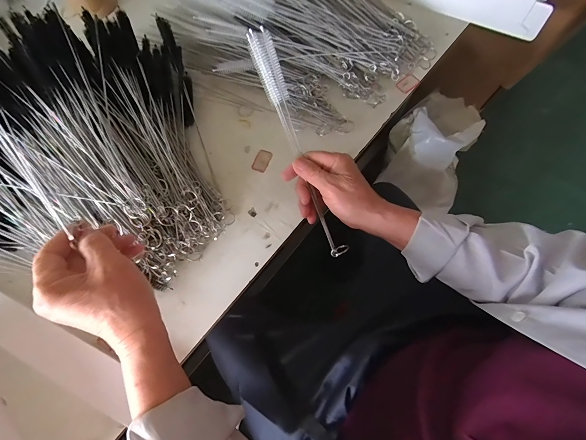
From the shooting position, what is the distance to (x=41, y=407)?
37.4cm

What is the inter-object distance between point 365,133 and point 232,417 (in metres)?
0.41

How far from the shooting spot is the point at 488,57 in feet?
2.23

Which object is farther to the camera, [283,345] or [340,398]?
[283,345]

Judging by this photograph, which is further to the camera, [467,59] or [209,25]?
[467,59]

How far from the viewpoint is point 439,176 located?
705mm

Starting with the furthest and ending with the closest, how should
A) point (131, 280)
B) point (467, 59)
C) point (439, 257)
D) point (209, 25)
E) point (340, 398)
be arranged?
1. point (467, 59)
2. point (209, 25)
3. point (340, 398)
4. point (439, 257)
5. point (131, 280)

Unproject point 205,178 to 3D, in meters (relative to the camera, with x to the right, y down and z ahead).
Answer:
(-0.126, -0.060, 0.424)

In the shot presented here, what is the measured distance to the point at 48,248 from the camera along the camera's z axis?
265mm

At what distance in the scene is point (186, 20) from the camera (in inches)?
17.67

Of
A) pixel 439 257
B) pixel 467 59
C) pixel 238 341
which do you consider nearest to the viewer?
pixel 439 257

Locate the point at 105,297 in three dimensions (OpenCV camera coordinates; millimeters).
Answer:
(-156, 65, 244)

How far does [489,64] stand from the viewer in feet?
2.30

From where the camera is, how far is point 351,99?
0.46 metres

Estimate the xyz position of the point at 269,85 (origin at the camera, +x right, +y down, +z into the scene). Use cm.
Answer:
(-2.9, -16.5, 36.0)

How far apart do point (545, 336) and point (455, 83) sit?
0.79 metres

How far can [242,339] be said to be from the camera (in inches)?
20.58

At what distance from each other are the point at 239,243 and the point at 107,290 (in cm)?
18.3

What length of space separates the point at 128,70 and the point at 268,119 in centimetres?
20.2

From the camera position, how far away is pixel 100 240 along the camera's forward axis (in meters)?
0.27

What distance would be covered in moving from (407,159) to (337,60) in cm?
35.6

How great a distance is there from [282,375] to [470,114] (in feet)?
2.24
